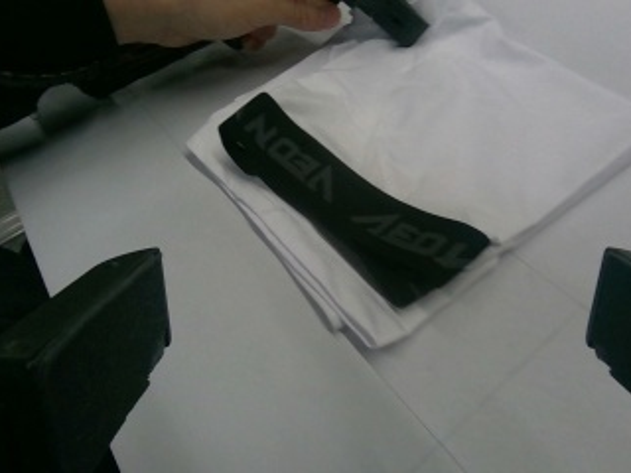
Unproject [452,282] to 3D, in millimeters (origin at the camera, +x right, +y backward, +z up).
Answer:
(67, -207, -23)

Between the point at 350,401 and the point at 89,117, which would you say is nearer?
the point at 350,401

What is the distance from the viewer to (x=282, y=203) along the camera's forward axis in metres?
0.246

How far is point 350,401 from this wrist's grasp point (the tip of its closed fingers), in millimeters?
96

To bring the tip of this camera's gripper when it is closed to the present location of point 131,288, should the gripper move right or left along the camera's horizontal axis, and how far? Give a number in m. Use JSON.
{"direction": "left", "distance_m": 0.047}

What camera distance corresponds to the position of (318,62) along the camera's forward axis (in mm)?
318

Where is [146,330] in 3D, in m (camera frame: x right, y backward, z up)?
(-0.031, -0.081, -0.017)

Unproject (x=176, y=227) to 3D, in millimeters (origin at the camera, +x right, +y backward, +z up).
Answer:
(-81, -256, 5)

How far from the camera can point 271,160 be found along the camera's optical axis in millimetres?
244

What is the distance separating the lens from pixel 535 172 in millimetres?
236

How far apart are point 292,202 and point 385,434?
0.127m

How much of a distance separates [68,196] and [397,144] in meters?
0.215

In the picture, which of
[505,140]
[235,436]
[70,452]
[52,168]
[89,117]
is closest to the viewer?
[70,452]

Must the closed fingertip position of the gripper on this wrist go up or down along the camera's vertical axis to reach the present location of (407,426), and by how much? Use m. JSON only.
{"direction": "down", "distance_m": 0.072}

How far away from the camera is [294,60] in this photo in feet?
1.126

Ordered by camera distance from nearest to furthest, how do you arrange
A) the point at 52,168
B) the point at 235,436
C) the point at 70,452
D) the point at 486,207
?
the point at 70,452
the point at 235,436
the point at 486,207
the point at 52,168

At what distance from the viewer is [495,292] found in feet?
0.660

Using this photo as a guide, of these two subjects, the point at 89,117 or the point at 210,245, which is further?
the point at 89,117

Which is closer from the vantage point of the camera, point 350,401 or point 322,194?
point 350,401

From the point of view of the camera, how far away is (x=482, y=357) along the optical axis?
18.5cm

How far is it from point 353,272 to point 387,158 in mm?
79

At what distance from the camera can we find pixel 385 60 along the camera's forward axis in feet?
1.012

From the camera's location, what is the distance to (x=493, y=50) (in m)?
0.300

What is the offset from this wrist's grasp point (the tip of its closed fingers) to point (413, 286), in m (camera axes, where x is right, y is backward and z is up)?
(0.031, -0.086, -0.017)

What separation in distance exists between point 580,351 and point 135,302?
18.3cm

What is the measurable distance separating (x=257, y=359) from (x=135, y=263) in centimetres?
13.0
